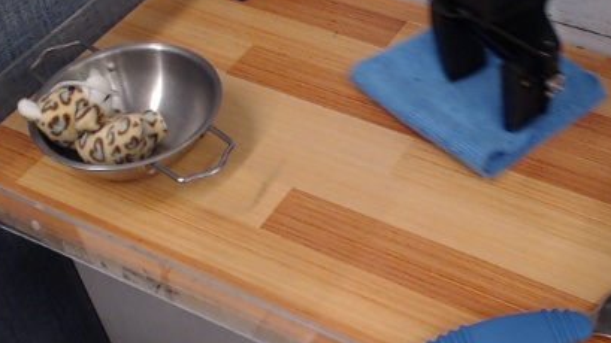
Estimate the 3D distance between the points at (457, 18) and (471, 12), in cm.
3.8
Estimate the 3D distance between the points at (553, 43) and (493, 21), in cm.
3.5
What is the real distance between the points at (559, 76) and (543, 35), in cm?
2.5
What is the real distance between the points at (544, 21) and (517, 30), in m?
0.014
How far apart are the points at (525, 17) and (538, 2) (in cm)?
1.3
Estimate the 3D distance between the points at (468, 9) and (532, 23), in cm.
3.5
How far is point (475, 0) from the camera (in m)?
0.457
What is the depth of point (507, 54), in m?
0.470
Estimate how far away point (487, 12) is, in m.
0.453
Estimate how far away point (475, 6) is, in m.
0.460
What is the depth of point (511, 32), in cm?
44.6
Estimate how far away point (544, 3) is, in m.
0.457
